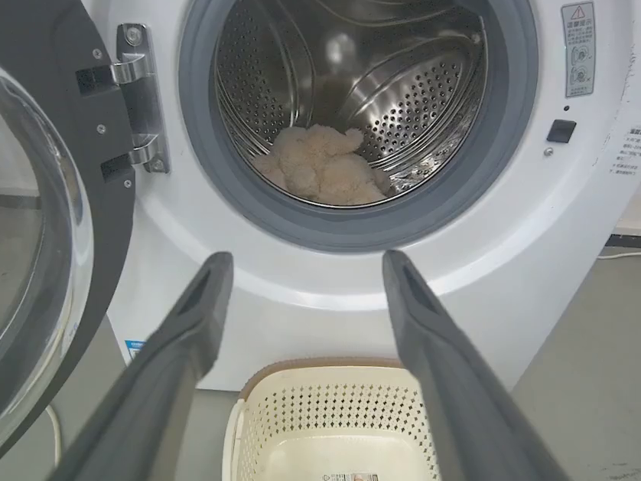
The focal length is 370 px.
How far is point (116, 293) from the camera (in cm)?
48.3
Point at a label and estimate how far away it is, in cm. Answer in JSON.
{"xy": [576, 12], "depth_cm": 30.5}
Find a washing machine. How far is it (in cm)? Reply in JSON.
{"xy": [103, 89], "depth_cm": 30.4}
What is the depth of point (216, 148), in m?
0.388
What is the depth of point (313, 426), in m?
0.571
